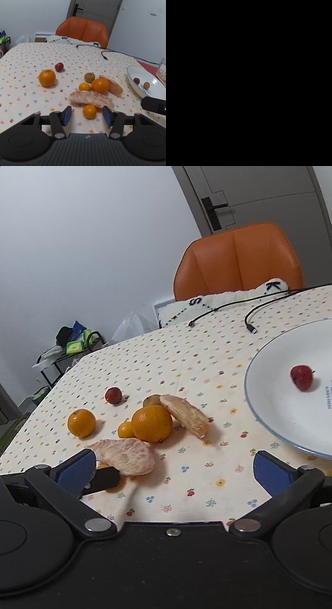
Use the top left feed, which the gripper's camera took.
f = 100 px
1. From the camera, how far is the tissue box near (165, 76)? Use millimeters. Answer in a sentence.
The tissue box near (165, 76) appears at a camera distance of 399 millimeters.
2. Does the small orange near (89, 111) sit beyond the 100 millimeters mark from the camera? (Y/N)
Y
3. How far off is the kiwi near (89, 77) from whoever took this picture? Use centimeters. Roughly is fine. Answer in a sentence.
The kiwi near (89, 77) appears at a camera distance of 24 centimeters.
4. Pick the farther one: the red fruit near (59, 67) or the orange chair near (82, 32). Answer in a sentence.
Of the pair the red fruit near (59, 67) and the orange chair near (82, 32), the one farther out is the orange chair.
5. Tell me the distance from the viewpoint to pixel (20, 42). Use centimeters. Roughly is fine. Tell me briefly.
The distance between the lens and pixel (20, 42) is 114 centimeters.
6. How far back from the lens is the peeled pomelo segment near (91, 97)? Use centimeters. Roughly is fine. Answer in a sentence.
From where the picture was taken, the peeled pomelo segment near (91, 97) is about 18 centimeters away.
